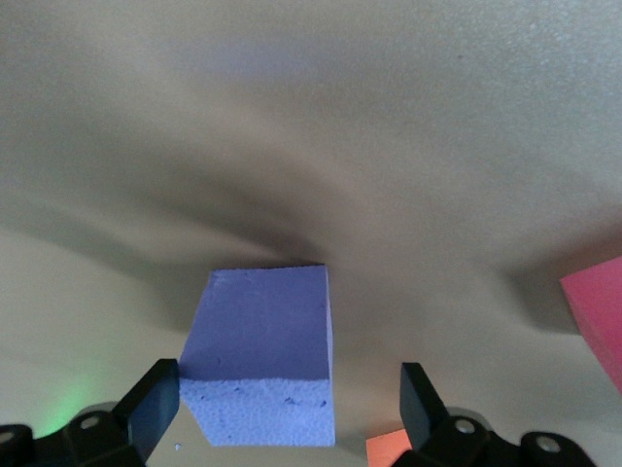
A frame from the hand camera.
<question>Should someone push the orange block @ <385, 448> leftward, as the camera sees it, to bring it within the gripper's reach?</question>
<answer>yes</answer>
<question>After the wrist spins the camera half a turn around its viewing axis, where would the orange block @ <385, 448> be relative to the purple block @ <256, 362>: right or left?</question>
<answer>left</answer>
